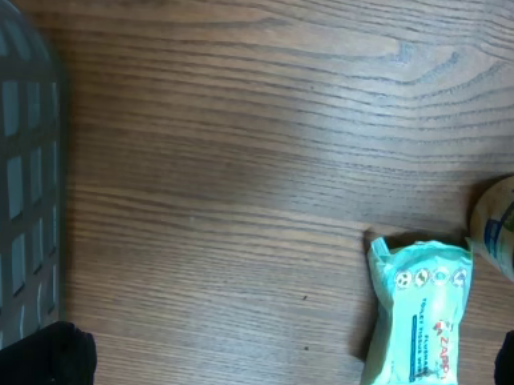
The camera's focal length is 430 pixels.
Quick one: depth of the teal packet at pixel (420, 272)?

28.5 cm

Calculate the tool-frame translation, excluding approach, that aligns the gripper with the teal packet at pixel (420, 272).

right 8.6 cm, down 9.9 cm

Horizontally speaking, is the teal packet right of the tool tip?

yes

